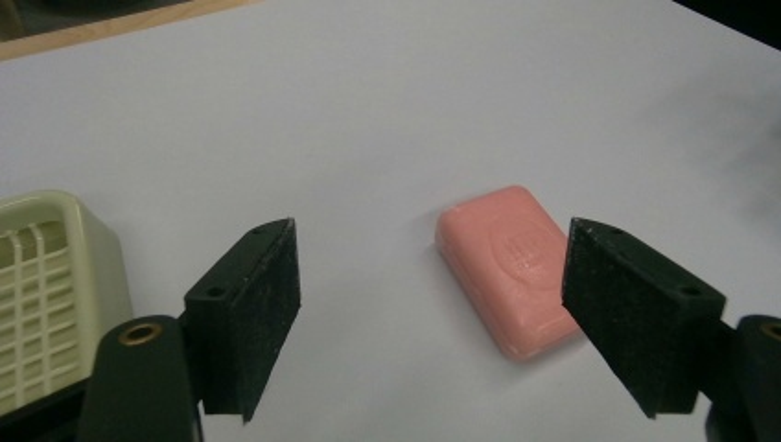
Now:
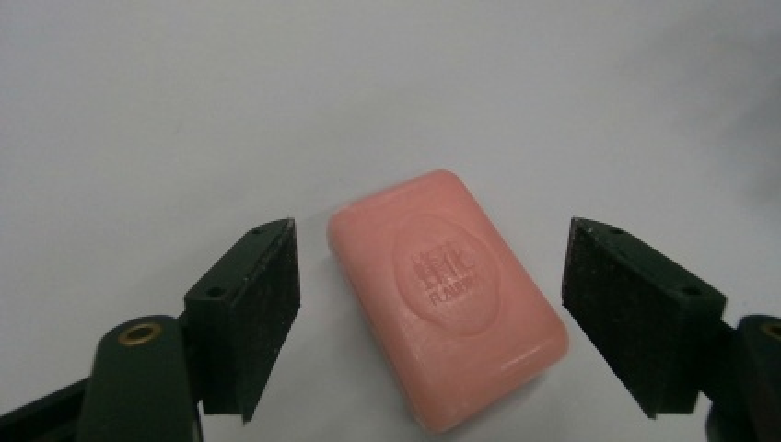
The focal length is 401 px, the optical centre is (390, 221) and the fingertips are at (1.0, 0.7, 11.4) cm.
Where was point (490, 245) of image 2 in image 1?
[556, 234]
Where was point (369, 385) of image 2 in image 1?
[467, 332]
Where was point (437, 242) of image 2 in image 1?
[519, 231]
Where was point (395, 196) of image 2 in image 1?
[487, 200]
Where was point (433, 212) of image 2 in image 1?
[514, 212]
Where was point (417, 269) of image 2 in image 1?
[507, 248]
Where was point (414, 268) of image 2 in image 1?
[505, 246]
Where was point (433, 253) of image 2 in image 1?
[517, 237]
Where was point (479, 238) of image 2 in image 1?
[547, 230]
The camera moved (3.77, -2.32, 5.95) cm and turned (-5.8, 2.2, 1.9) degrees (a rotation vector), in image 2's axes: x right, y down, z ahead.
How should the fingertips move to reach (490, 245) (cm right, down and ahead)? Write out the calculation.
Same point in image 1: (556, 234)
Lens distortion: small
With the camera's turn undone = (556, 234) rotated by (5.8, -2.2, -1.9) degrees = (538, 188)
Parallax in y = 188 - 245 = -57 px
Pixels from centre = 188 - 221 = -33 px
Depth = (focal length · move down - pixels from centre · move ahead) / parallax = (401 · (-2.32) - (-33) · 5.95) / (-57) = (-930.32 - (-196.35)) / (-57) = -733.97 / (-57) = 12.9 cm
Right of the camera = (x - centre x) · depth / focal length = (490 - 390) · 12.9 / 401 = 3.2 cm
Down from the camera = (y - centre y) · depth / focal length = (245 - 221) · 12.9 / 401 = 0.8 cm
From the fingertips = (right, down, depth) - fingertips = (3.2, 0.8, 12.9) - (1.0, 0.7, 11.4) = (2.2, 0.1, 1.5) cm
Would closing now pinch that exact spot? maybe
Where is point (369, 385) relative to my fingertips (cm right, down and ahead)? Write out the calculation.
Same point in image 1: (467, 332)
Lens distortion: small
With the camera's turn undone = (467, 332) rotated by (5.8, -2.2, -1.9) degrees = (452, 287)
Parallax in y = 287 - 385 = -98 px
Pixels from centre = 287 - 221 = 66 px
Depth = (focal length · move down - pixels from centre · move ahead) / parallax = (401 · (-2.32) - 66 · 5.95) / (-98) = (-930.32 - 392.7) / (-98) = -1323.02 / (-98) = 13.5 cm
Right of the camera = (x - centre x) · depth / focal length = (369 - 390) · 13.5 / 401 = -0.7 cm
Down from the camera = (y - centre y) · depth / focal length = (385 - 221) · 13.5 / 401 = 5.5 cm
From the fingertips = (right, down, depth) - fingertips = (-0.7, 5.5, 13.5) - (1.0, 0.7, 11.4) = (-1.7, 4.8, 2.1) cm
Would closing now pinch that exact spot? no
